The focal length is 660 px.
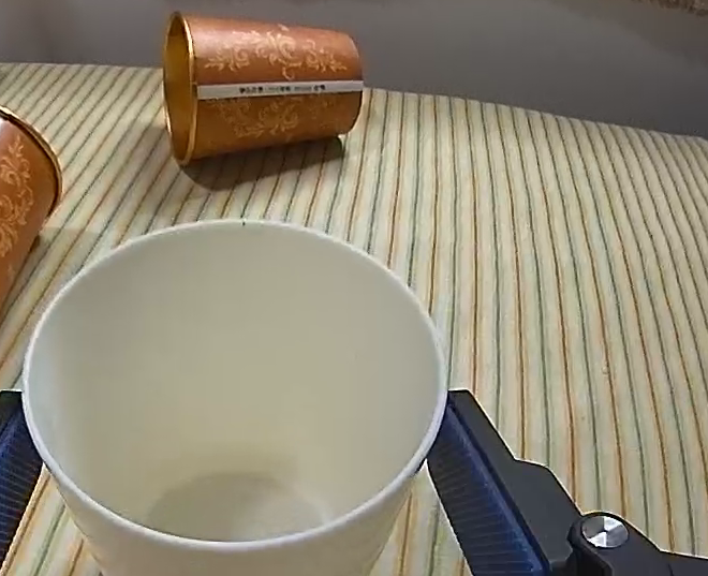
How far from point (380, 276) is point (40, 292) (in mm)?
166

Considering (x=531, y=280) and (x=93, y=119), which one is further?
(x=93, y=119)

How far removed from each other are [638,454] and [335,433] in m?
0.12

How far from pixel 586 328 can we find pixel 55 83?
31.3 cm

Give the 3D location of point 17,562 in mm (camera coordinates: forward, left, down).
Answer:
(161, 93, 82)

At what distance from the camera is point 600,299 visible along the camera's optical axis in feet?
0.87

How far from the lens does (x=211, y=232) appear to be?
0.421 ft

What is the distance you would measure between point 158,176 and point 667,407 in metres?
0.24

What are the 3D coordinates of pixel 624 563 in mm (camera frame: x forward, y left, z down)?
(73, -35, 34)

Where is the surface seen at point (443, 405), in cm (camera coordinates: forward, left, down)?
(10.3, -1.4, 1.9)

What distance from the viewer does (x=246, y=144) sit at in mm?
287

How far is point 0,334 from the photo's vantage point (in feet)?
0.72

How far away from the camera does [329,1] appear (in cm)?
37.6

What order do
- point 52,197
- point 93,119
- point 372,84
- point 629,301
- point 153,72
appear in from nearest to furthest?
point 52,197 < point 629,301 < point 93,119 < point 153,72 < point 372,84

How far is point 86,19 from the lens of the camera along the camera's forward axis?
0.39m

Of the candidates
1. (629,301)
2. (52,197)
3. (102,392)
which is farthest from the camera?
(629,301)

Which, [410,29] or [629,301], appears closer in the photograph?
[629,301]

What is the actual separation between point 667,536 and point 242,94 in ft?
0.77

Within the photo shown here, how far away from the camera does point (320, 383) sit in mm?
144

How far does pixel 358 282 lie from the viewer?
0.13 m

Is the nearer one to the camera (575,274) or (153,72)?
(575,274)

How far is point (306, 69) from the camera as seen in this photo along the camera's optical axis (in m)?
0.28

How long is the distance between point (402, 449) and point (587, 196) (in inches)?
9.20
